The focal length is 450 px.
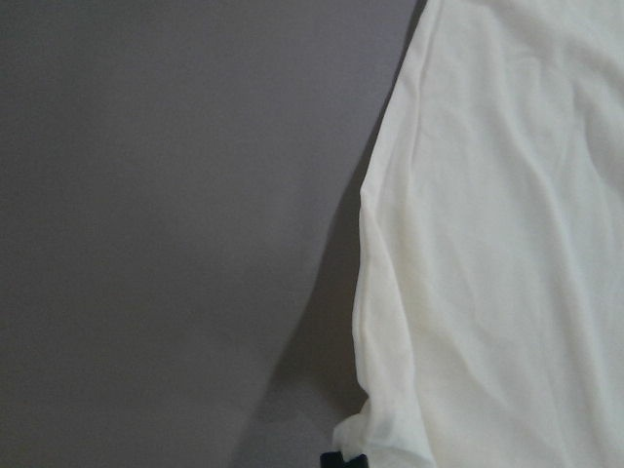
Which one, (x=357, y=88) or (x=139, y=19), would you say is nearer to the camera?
(x=139, y=19)

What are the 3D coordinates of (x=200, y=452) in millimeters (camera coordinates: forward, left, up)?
(177, 44, -85)

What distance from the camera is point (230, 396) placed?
0.18m

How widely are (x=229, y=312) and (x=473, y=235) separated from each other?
0.12 m

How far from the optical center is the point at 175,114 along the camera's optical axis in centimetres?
18.4

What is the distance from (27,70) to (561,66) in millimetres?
241

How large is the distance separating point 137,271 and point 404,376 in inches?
4.37

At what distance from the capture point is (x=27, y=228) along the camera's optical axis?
0.17m

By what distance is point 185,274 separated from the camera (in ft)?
0.59

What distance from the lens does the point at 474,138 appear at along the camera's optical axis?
0.702 ft

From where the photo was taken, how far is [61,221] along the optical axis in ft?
0.56

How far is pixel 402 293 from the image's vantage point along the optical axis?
199 millimetres

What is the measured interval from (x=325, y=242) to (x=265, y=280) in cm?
3.0

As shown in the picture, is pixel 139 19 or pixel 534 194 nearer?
pixel 139 19

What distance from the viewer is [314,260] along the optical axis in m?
0.19

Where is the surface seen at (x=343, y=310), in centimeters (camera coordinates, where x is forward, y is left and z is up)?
(19.5, -1.3, -3.2)

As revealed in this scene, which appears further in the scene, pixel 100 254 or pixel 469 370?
pixel 469 370

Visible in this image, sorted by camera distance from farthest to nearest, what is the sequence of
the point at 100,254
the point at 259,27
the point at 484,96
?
the point at 484,96 → the point at 259,27 → the point at 100,254

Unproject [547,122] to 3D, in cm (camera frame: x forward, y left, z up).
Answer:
(22.4, -11.6, 5.7)

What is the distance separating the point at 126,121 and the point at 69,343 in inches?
3.46

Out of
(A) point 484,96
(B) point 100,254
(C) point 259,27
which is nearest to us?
(B) point 100,254

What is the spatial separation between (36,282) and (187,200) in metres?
0.06

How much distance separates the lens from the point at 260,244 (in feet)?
0.62
